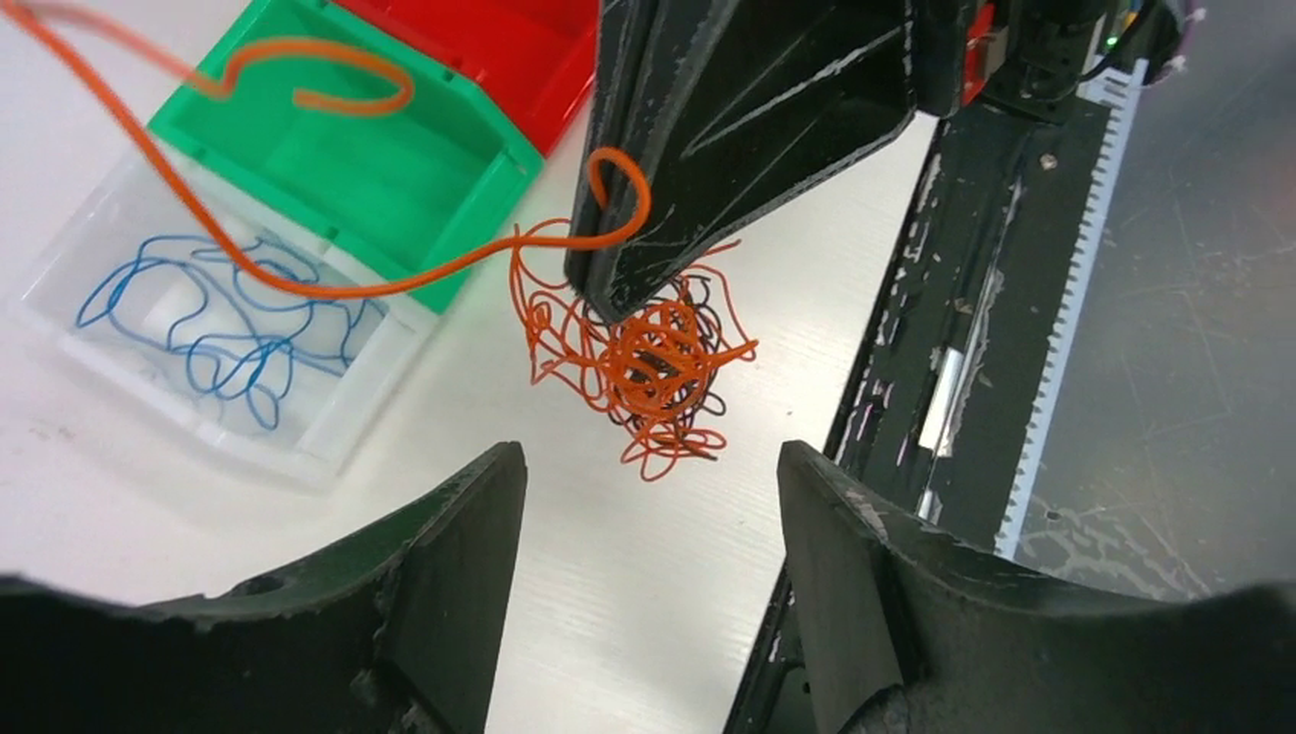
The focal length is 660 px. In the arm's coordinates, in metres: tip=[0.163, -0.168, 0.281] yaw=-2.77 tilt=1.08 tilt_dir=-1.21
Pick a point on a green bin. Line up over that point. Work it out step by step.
Green bin: pixel (367, 167)
Going straight down, the gripper lands at: (647, 483)
Gap right in the image ~ -0.187 m
Gap up in the image ~ 0.211 m
Image right, in the arm's axes = (cos(yaw), sin(yaw)) = (cos(-2.77), sin(-2.77)) = (-0.932, -0.363)
Image up, in the arm's axes = (-sin(yaw), cos(yaw)) = (0.363, -0.932)
Move = gap right * image right + gap up * image up = -0.187 * (-0.932, -0.363) + 0.211 * (0.363, -0.932) = (0.251, -0.129) m
Goal = tip + move = (0.163, -0.168) + (0.251, -0.129) = (0.414, -0.297) m
Distance to move = sqrt(0.251**2 + (-0.129)**2) = 0.282 m
Lined up to begin with (within 0.02 m)? 0.282 >= 0.02, so no
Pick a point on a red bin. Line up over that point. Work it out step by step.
Red bin: pixel (503, 40)
Going straight down, the gripper lands at: (647, 483)
Gap right in the image ~ -0.100 m
Gap up in the image ~ 0.311 m
Image right, in the arm's axes = (cos(yaw), sin(yaw)) = (cos(-2.77), sin(-2.77)) = (-0.932, -0.363)
Image up, in the arm's axes = (-sin(yaw), cos(yaw)) = (0.363, -0.932)
Move = gap right * image right + gap up * image up = -0.100 * (-0.932, -0.363) + 0.311 * (0.363, -0.932) = (0.206, -0.254) m
Goal = tip + move = (0.163, -0.168) + (0.206, -0.254) = (0.369, -0.422) m
Distance to move = sqrt(0.206**2 + (-0.254)**2) = 0.327 m
Lined up to begin with (within 0.02 m)? 0.327 >= 0.02, so no
